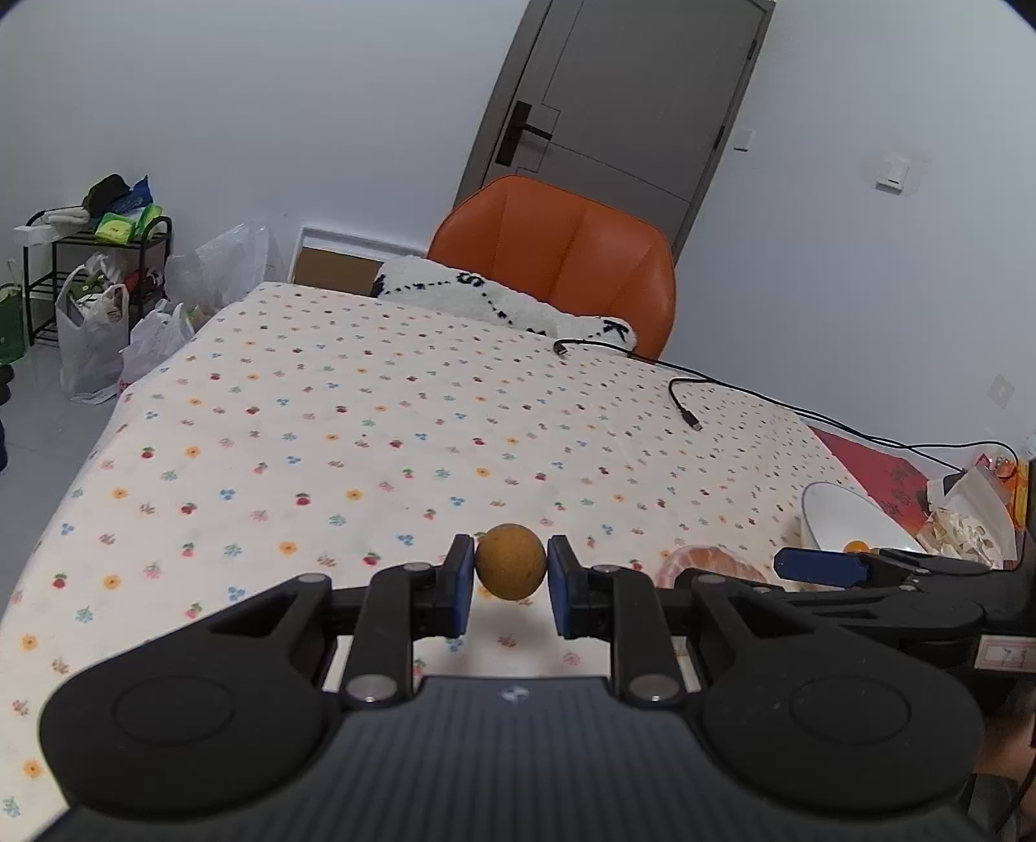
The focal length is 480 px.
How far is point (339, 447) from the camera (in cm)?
24.8
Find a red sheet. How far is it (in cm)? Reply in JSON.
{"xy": [874, 466], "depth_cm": 59.6}
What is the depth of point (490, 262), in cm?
87.1
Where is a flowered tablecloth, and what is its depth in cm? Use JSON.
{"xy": [323, 420], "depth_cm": 26.4}
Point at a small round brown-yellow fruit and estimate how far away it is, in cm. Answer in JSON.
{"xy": [509, 558], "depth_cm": 14.5}
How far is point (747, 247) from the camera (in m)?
1.349
